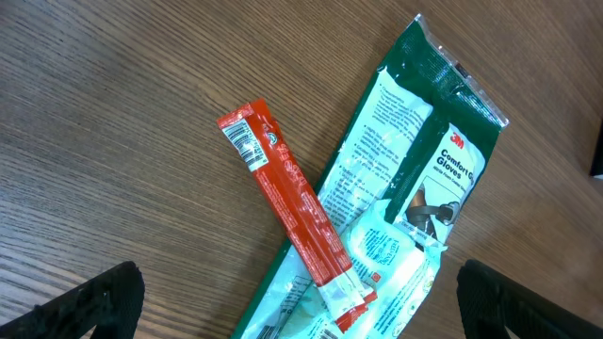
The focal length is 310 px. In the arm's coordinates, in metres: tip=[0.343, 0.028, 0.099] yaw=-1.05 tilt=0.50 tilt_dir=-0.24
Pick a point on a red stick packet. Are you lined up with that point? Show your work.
Red stick packet: pixel (292, 203)
Going straight down, the gripper lands at: (239, 205)
Gap right in the image ~ 0.029 m
Gap up in the image ~ 0.004 m
Image right, in the arm's axes = (cos(yaw), sin(yaw)) = (cos(-1.05), sin(-1.05)) = (0.498, -0.867)
Image up, in the arm's axes = (-sin(yaw), cos(yaw)) = (0.867, 0.498)
Move = gap right * image right + gap up * image up = 0.029 * (0.498, -0.867) + 0.004 * (0.867, 0.498) = (0.018, -0.023) m
Goal = tip + move = (0.343, 0.028) + (0.018, -0.023) = (0.361, 0.005) m
Distance to move = sqrt(0.018**2 + (-0.023)**2) = 0.029 m
Lined up (within 0.02 m)? 0.029 >= 0.02, so no
